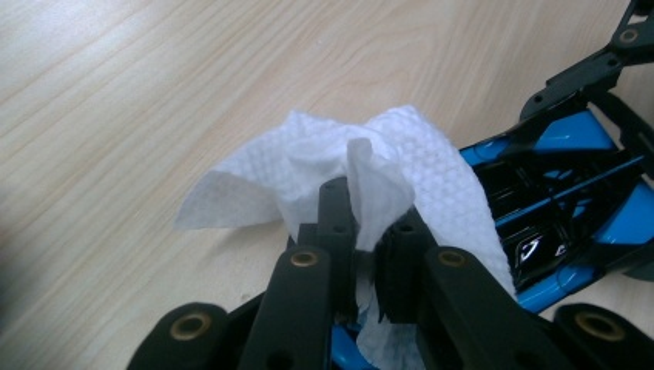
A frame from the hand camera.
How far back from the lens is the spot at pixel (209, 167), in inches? approx. 5.7 in
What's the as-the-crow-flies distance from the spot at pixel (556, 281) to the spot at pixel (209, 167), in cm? approx. 13.8 cm
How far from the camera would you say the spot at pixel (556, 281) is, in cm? approx. 11.2 cm
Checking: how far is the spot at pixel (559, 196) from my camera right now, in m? approx. 0.114 m
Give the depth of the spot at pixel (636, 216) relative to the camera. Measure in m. approx. 0.120 m
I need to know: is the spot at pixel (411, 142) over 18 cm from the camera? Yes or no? no
